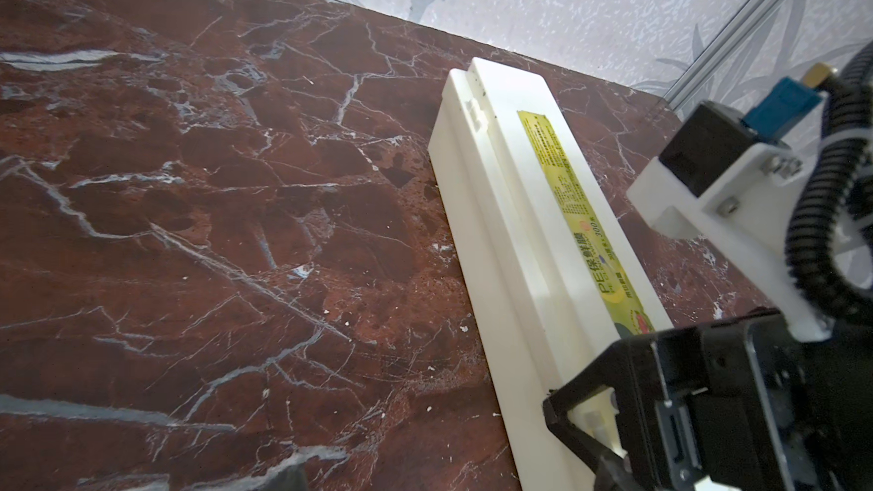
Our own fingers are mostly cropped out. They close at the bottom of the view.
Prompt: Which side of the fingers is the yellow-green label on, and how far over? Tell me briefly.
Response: Something like 10.3 cm to the right.

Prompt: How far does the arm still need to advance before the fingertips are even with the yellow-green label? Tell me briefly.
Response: Roughly 11.5 cm.

